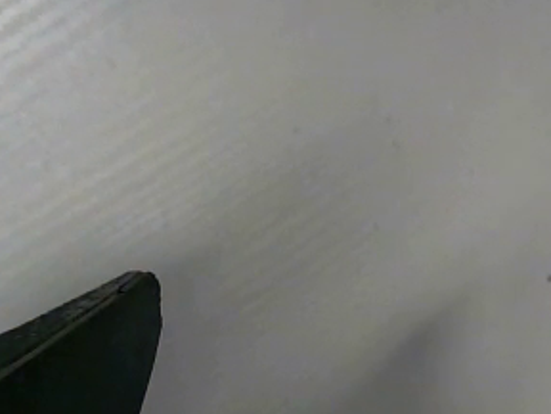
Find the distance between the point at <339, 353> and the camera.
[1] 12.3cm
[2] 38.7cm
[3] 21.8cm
3

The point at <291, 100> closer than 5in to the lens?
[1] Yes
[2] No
2

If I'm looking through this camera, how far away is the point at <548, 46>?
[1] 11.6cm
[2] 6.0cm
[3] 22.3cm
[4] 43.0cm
3

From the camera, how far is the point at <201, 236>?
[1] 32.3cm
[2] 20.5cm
2

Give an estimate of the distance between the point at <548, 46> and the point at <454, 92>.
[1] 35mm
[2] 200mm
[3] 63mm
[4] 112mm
1

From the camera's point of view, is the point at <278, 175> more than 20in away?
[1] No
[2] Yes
1

